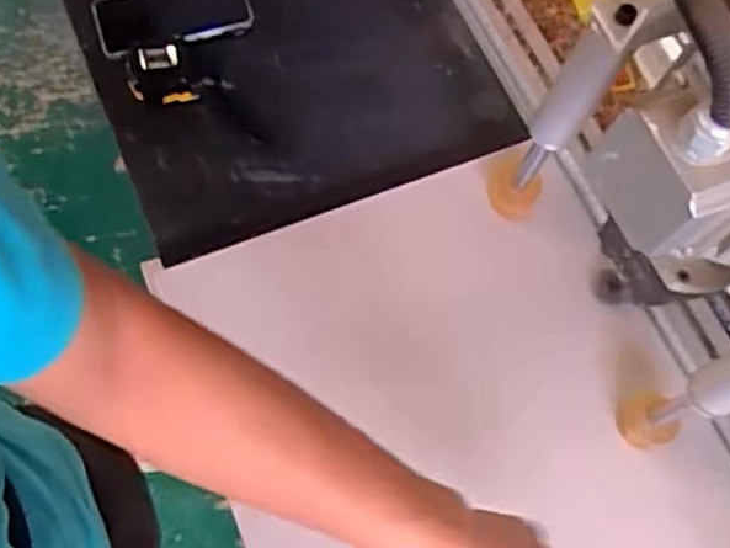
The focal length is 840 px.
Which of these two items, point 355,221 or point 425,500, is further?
point 355,221

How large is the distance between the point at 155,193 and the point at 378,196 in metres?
0.207

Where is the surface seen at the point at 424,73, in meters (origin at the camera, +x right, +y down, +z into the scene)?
(0.058, -0.199, 0.843)

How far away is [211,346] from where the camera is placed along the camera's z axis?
43.4 centimetres

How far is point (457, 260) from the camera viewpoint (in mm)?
778

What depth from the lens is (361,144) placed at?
82.7 centimetres

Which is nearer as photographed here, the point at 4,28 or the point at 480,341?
the point at 480,341

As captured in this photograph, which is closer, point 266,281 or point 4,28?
point 266,281

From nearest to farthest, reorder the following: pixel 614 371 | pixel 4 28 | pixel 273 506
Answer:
pixel 273 506
pixel 614 371
pixel 4 28

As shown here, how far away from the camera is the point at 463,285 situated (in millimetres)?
782

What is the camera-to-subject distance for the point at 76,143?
1.631m

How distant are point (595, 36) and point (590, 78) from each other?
36 millimetres

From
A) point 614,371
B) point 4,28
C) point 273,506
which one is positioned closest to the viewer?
point 273,506

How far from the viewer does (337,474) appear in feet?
1.490

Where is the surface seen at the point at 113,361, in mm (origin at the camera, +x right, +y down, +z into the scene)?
(-122, 43, 398)

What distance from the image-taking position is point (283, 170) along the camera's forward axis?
2.575 ft

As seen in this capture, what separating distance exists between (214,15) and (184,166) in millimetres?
168

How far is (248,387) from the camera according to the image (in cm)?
43.7

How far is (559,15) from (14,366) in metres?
0.680

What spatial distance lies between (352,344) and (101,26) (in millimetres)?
393

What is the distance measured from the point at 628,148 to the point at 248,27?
0.460m

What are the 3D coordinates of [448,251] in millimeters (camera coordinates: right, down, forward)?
(75, -20, 778)

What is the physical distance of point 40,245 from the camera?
1.117 ft
